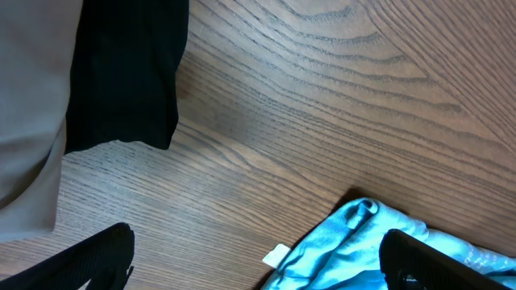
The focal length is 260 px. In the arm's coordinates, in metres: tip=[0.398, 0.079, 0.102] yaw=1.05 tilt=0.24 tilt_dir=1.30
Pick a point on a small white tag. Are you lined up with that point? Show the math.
Small white tag: pixel (272, 258)
Going straight down, the gripper lands at: (223, 134)
Gap right in the image ≈ 0.043 m
Gap up in the image ≈ -0.133 m
Image right, in the arm's axes = (cos(yaw), sin(yaw)) = (cos(1.05), sin(1.05)) = (0.498, 0.867)
Image up, in the arm's axes = (-sin(yaw), cos(yaw)) = (-0.867, 0.498)
Move = gap right × image right + gap up × image up = 0.043 × (0.498, 0.867) + (-0.133) × (-0.867, 0.498) = (0.137, -0.029) m
Goal = tip + move = (0.398, 0.079) + (0.137, -0.029) = (0.535, 0.050) m
Length of the move = √(0.137² + (-0.029)²) = 0.140 m
Lined up (within 0.02 m)? 0.140 ≥ 0.02, so no
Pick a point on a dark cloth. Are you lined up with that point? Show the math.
Dark cloth: pixel (131, 31)
Going straight down, the gripper lands at: (223, 134)
Gap right in the image ≈ -0.040 m
Gap up in the image ≈ 0.069 m
Image right, in the arm's axes = (cos(yaw), sin(yaw)) = (cos(1.05), sin(1.05)) = (0.498, 0.867)
Image up, in the arm's axes = (-sin(yaw), cos(yaw)) = (-0.867, 0.498)
Move = gap right × image right + gap up × image up = -0.040 × (0.498, 0.867) + 0.069 × (-0.867, 0.498) = (-0.080, 0.000) m
Goal = tip + move = (0.398, 0.079) + (-0.080, 0.000) = (0.318, 0.079) m
Length of the move = √((-0.080)² + 0.000²) = 0.080 m
Lined up (within 0.02 m)? 0.080 ≥ 0.02, so no
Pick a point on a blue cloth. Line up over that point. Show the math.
Blue cloth: pixel (332, 262)
Going straight down, the gripper lands at: (223, 134)
Gap right in the image ≈ 0.098 m
Gap up in the image ≈ -0.133 m
Image right, in the arm's axes = (cos(yaw), sin(yaw)) = (cos(1.05), sin(1.05)) = (0.498, 0.867)
Image up, in the arm's axes = (-sin(yaw), cos(yaw)) = (-0.867, 0.498)
Move = gap right × image right + gap up × image up = 0.098 × (0.498, 0.867) + (-0.133) × (-0.867, 0.498) = (0.164, 0.019) m
Goal = tip + move = (0.398, 0.079) + (0.164, 0.019) = (0.562, 0.098) m
Length of the move = √(0.164² + 0.019²) = 0.165 m
Lined up to begin with (within 0.02 m)? 0.165 ≥ 0.02, so no
